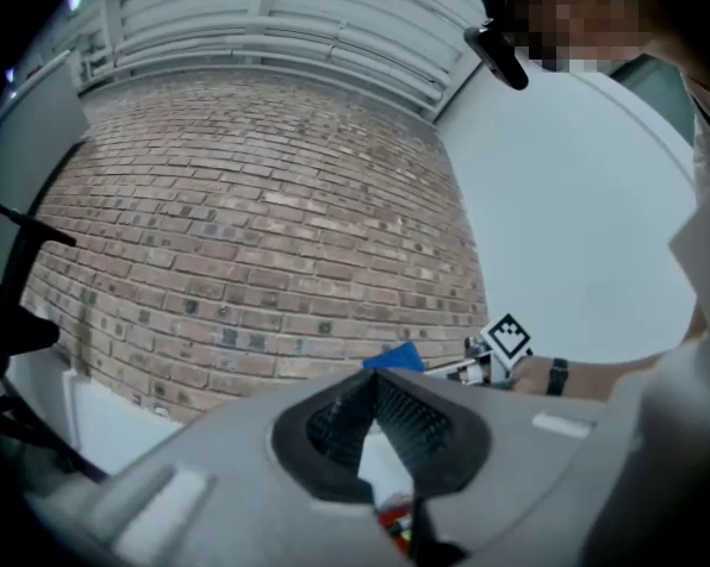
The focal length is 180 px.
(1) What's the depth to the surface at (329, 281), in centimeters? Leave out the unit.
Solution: 53.9
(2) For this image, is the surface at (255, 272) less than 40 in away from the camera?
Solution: yes
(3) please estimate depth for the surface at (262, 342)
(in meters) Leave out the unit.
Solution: 0.431
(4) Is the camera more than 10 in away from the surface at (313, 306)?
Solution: yes
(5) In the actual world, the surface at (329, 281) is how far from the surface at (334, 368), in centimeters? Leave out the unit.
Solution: 25.2
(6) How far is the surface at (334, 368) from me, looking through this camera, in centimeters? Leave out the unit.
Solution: 47.2
